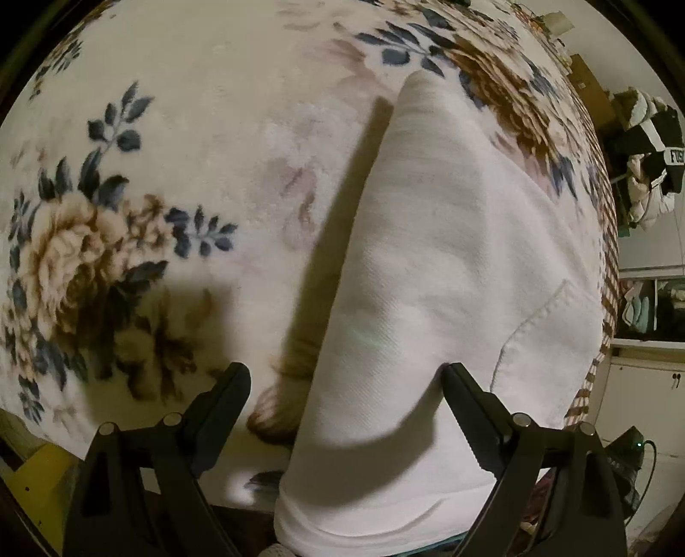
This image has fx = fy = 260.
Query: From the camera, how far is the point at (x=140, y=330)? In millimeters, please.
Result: 110 mm
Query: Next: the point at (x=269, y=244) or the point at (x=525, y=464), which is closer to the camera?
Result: the point at (x=525, y=464)
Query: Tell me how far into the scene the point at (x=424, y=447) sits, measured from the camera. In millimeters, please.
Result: 101 mm
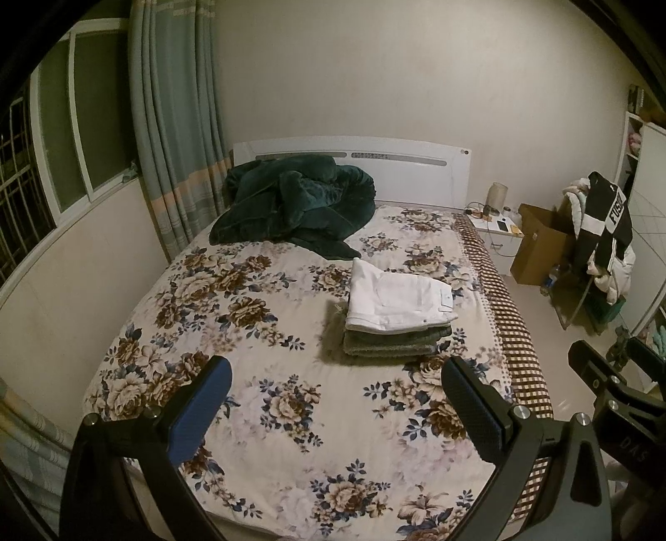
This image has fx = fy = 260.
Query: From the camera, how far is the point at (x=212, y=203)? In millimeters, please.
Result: 1719 mm
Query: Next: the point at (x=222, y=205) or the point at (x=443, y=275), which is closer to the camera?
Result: the point at (x=443, y=275)
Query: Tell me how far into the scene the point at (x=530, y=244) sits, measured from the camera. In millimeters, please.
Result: 1624 mm
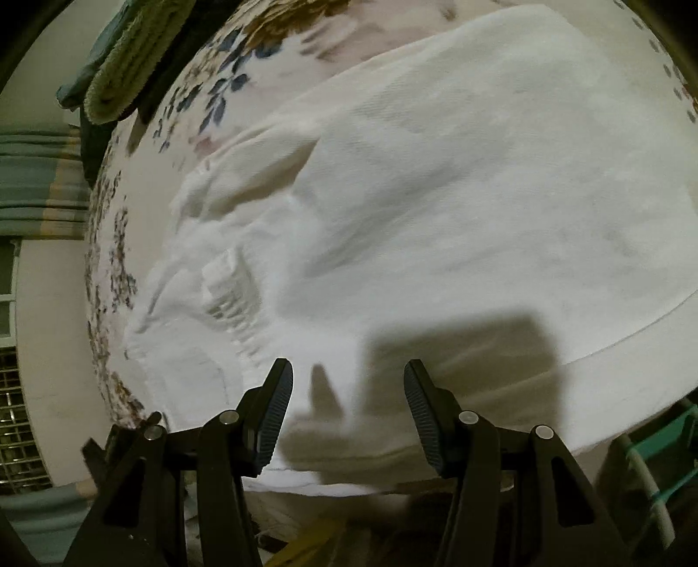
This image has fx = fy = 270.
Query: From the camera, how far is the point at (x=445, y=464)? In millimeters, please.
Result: 60 mm
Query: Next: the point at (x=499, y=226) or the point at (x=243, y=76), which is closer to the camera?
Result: the point at (x=499, y=226)
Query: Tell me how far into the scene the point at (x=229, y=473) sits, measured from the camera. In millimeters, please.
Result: 49 mm
